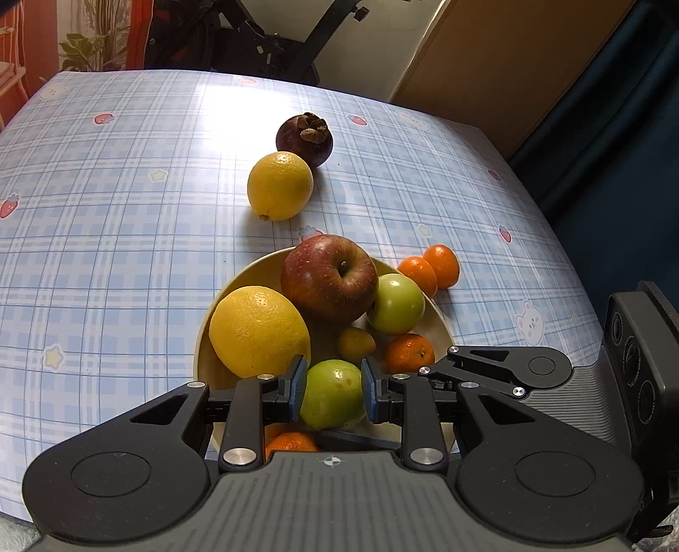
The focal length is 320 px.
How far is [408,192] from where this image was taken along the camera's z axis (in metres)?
0.37

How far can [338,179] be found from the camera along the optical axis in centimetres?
33.8

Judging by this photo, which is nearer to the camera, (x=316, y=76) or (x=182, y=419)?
(x=182, y=419)

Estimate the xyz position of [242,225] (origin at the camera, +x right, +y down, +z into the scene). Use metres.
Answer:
(-0.080, -0.054, 0.265)

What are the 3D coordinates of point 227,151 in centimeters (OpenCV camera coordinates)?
(-11.4, -14.5, 30.3)

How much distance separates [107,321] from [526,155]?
83.1 cm

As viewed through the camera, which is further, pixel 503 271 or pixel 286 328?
pixel 503 271

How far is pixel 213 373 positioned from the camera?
17.9 cm

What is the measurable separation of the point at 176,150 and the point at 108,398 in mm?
250

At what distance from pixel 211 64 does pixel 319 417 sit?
127.5 cm

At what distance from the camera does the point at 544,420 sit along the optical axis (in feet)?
0.21

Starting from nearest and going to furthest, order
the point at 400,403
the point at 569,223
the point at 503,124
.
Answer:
the point at 400,403
the point at 569,223
the point at 503,124

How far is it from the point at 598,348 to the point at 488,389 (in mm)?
490

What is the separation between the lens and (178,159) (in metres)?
0.28

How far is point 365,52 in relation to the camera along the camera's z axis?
1041mm

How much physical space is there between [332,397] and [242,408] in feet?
0.30

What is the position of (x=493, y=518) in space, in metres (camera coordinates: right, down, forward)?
(0.028, 0.040, 0.039)

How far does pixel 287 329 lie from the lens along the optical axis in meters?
0.17

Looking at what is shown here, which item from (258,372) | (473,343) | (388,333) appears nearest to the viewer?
(258,372)

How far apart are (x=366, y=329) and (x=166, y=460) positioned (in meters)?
0.20

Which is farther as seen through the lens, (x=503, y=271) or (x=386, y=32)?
(x=386, y=32)

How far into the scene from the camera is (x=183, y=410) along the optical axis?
7.5cm

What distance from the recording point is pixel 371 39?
98.7 cm
